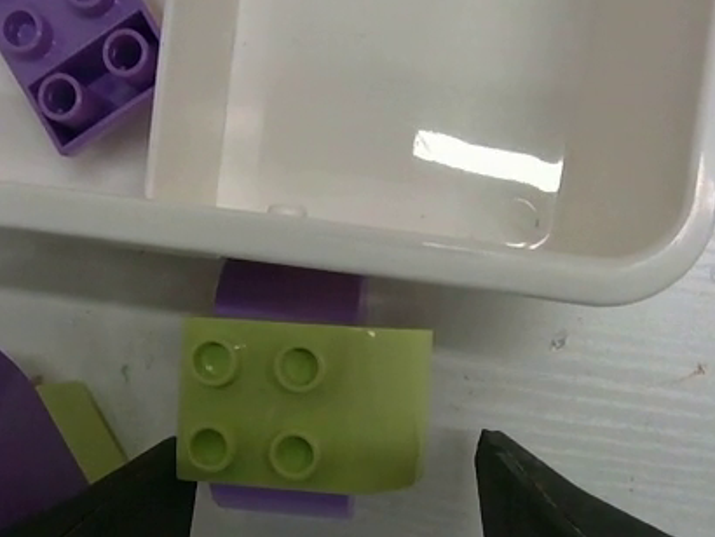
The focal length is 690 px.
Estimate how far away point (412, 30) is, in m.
0.155
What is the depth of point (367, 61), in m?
0.156
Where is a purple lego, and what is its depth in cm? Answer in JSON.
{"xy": [60, 6], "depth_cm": 13.9}
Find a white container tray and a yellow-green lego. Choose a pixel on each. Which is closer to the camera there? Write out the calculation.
White container tray: pixel (492, 112), depth: about 15.4 cm
Yellow-green lego: pixel (292, 407), depth: about 12.7 cm
Comparison: 12.7 < 15.4
Answer: yellow-green lego
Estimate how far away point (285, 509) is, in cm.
15.8
